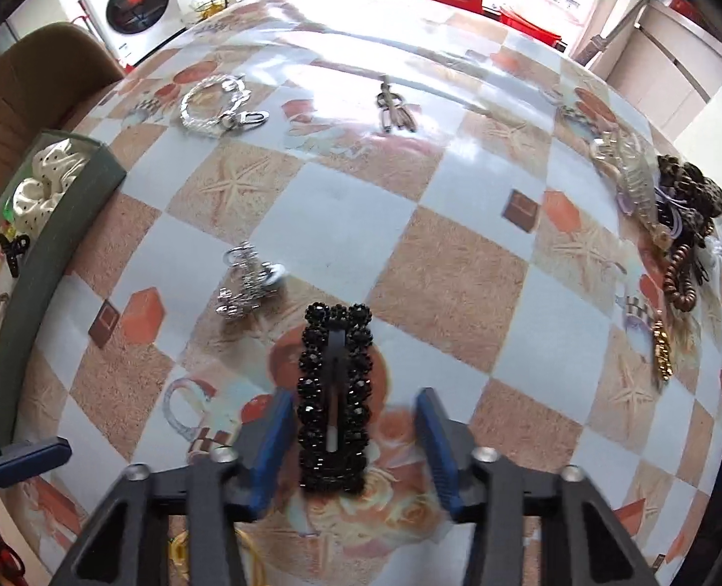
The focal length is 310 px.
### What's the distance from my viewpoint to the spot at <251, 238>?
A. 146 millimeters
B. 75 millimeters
A

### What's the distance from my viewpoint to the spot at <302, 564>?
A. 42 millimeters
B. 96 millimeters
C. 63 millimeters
B

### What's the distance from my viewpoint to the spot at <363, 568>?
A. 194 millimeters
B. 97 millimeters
B

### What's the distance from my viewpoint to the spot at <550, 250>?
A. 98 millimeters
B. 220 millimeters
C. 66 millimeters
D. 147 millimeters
D

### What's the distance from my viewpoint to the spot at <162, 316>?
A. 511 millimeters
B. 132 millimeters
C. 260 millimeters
B

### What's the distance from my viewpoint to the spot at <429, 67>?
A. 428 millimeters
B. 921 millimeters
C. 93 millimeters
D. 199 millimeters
D

